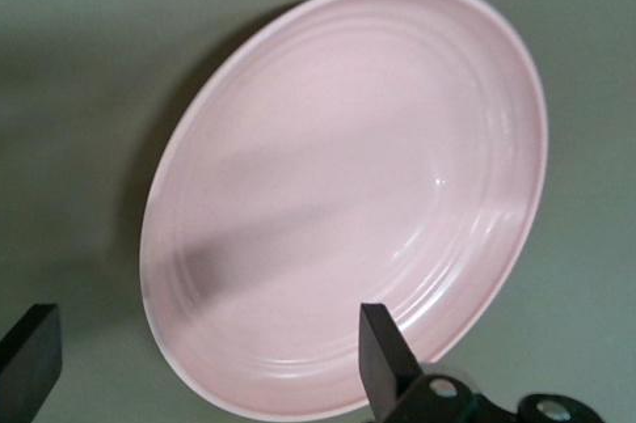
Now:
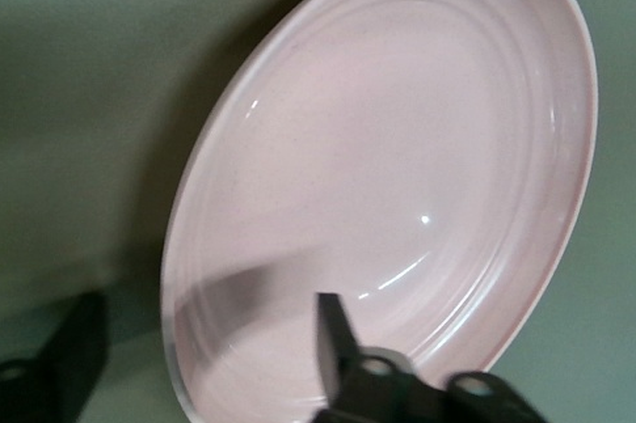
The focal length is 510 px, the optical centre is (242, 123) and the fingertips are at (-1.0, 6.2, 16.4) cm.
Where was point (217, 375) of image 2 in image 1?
[195, 328]
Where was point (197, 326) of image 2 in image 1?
[176, 286]
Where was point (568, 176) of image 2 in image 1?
[526, 170]
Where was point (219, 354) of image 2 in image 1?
[197, 310]
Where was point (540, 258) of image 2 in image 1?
[507, 241]
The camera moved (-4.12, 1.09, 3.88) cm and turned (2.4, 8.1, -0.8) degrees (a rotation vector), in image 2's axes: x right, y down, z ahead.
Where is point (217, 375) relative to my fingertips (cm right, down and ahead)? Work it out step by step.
Same point in image 1: (195, 328)
Lens distortion: small
Corrected for the turn = (195, 328) rotated by (-2.4, -8.1, 0.8) degrees = (116, 357)
Disparity in x = 116 − 217 = -101 px
Pixels from centre = 116 − 242 = -126 px
Depth = (focal length × move right − pixels from centre × move ahead) ÷ disparity = (510 × (-4.12) − (-126) × 3.88) ÷ (-101) = (-2101.2 − (-488.88)) ÷ (-101) = -1612.32 ÷ (-101) = 16.0 cm
Right of the camera = (x − centre x) × depth ÷ focal length = (217 − 242) × 16.0 ÷ 510 = -0.8 cm
Down from the camera = (y − centre y) × depth ÷ focal length = (375 − 123) × 16.0 ÷ 510 = 7.9 cm
From the fingertips = (right, down, depth) − fingertips = (-0.8, 7.9, 16.0) − (-1.0, 6.2, 16.4) = (0.2, 1.7, -0.4) cm
Would the fingertips close on that exact spot? maybe
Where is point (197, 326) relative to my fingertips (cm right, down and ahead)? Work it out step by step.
Same point in image 1: (176, 286)
Lens distortion: small
Corrected for the turn = (176, 286) rotated by (-2.4, -8.1, 0.8) degrees = (97, 314)
Disparity in x = 97 − 197 = -100 px
Pixels from centre = 97 − 242 = -145 px
Depth = (focal length × move right − pixels from centre × move ahead) ÷ disparity = (510 × (-4.12) − (-145) × 3.88) ÷ (-100) = (-2101.2 − (-562.6)) ÷ (-100) = -1538.6 ÷ (-100) = 15.4 cm
Right of the camera = (x − centre x) × depth ÷ focal length = (197 − 242) × 15.4 ÷ 510 = -1.4 cm
Down from the camera = (y − centre y) × depth ÷ focal length = (326 − 123) × 15.4 ÷ 510 = 6.1 cm
From the fingertips = (right, down, depth) − fingertips = (-1.4, 6.1, 15.4) − (-1.0, 6.2, 16.4) = (-0.4, -0.1, -1.0) cm
Would the fingertips close on that exact spot? yes
